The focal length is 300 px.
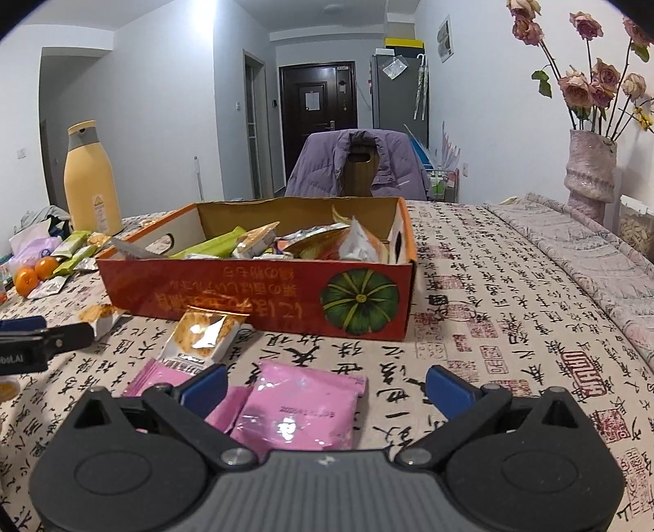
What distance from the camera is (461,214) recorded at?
57.4 cm

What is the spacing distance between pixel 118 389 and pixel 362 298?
208 millimetres

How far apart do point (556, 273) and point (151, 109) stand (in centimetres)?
330.4

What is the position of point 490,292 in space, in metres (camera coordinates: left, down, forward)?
(-0.176, -0.003, 0.298)

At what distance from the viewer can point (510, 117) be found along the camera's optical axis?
0.958 m

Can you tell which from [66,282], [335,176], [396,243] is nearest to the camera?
[396,243]

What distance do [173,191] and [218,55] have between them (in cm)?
144.0

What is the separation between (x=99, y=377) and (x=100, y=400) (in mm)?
196

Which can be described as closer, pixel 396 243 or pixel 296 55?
pixel 396 243

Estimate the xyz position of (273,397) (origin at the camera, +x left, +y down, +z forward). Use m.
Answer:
(0.031, 0.059, 0.168)

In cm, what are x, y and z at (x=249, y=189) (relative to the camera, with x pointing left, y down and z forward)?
(91.1, -123.1, 331.2)

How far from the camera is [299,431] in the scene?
146 mm

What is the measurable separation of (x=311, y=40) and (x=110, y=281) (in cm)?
487.4

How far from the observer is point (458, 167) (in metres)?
1.792

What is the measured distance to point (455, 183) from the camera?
1839 mm

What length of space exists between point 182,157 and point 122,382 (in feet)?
9.577

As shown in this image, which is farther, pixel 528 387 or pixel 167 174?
pixel 167 174

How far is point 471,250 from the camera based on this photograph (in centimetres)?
40.5

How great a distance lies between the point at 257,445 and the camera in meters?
0.139

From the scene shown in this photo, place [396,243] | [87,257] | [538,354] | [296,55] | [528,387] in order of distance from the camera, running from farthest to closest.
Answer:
[296,55] > [87,257] > [396,243] > [538,354] > [528,387]

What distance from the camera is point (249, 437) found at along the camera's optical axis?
0.143 metres

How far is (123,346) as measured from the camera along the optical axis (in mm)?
241

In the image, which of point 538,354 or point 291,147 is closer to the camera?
point 538,354
